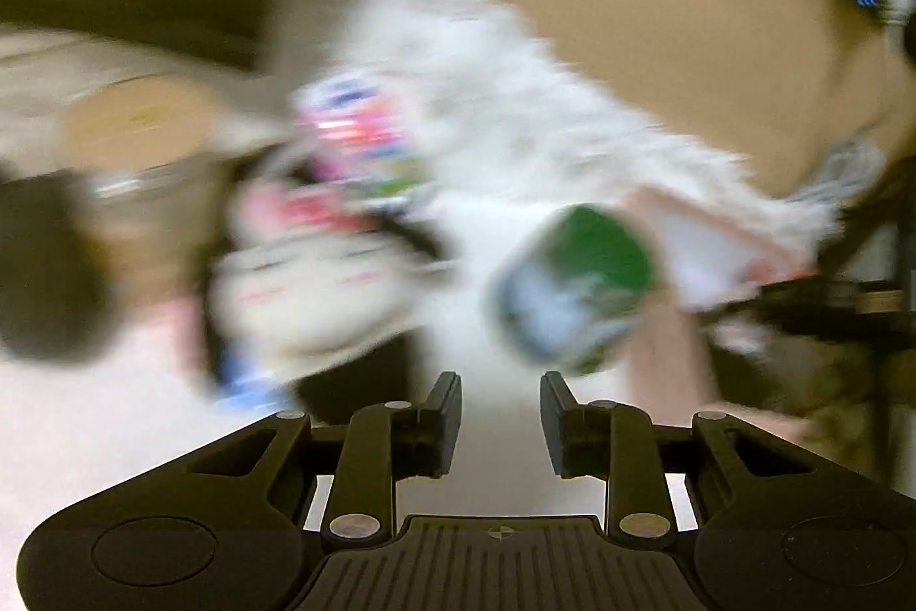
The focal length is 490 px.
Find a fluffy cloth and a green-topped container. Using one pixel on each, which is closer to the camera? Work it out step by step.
Fluffy cloth: pixel (498, 93), depth ~ 33.4 cm
Green-topped container: pixel (577, 278), depth ~ 24.2 cm
Compare the depths: 24.2 < 33.4
Closer to the camera: green-topped container
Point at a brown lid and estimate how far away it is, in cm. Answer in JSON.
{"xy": [136, 133], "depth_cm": 15.6}
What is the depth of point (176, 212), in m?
0.173
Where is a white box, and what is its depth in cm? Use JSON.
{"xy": [709, 251], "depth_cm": 39.8}
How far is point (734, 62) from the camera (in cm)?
36.7
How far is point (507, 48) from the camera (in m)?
0.326
